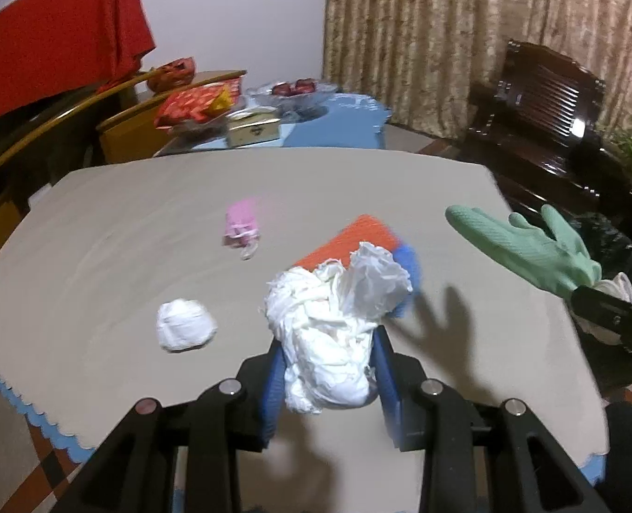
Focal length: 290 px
What's the distance from my viewpoint to the spot at (418,217) in centimetres? No need to be exact.
=> 41
Answer this for the image: the spot at (573,286) closer to the camera than the spot at (215,307)? (yes/no)
=> Yes
What's the camera depth reading for the spot at (459,113) in centimetres? No need to be exact.
=> 182
Is the spot at (481,253) more remote from the camera than the spot at (275,505)? (yes/no)
=> Yes
At what distance from the camera does the spot at (108,187) appear in centimetres? No need to be exact.
=> 54
If I drew a straight line from the spot at (459,113) to the spot at (418,217), how long would it be in centimetres? No need to be exact.
=> 199
